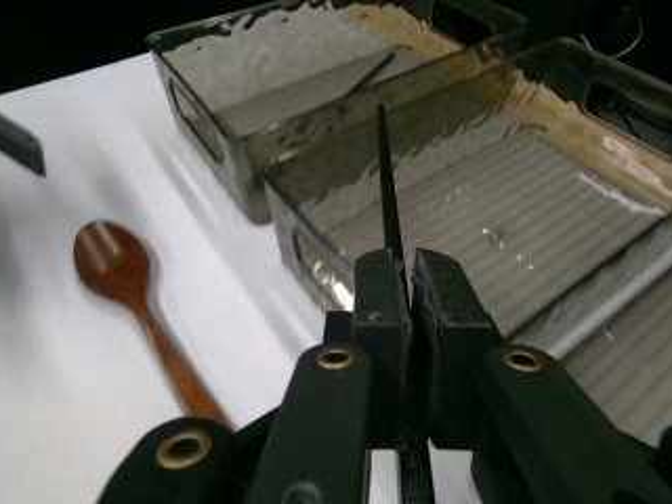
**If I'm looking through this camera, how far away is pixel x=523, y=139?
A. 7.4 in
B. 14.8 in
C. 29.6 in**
B.

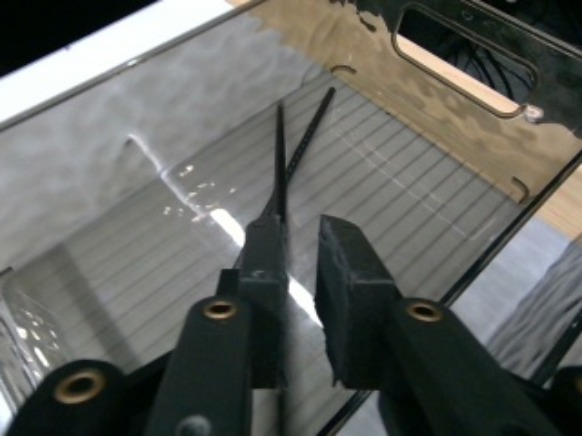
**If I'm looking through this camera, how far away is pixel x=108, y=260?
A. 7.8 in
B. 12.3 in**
A.

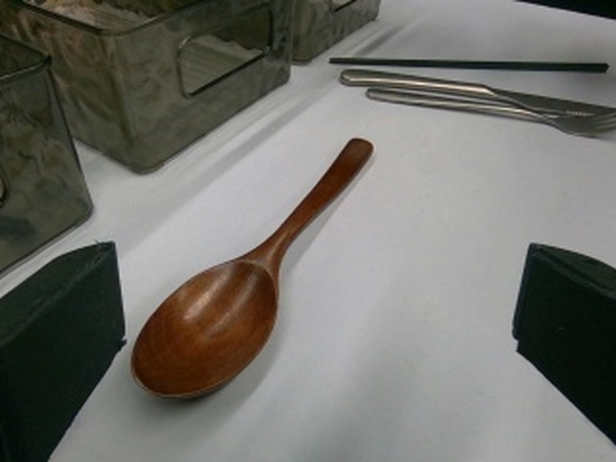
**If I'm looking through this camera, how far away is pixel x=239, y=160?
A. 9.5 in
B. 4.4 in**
A.

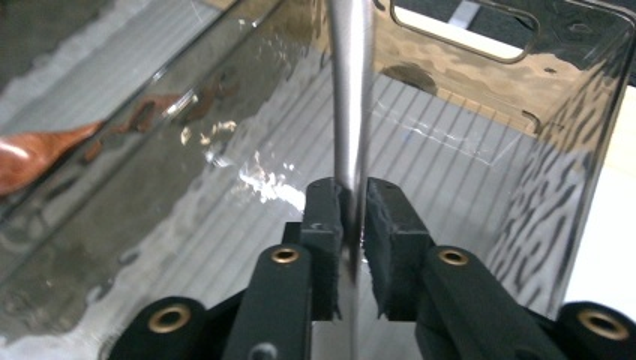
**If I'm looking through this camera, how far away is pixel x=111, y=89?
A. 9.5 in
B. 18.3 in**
A.

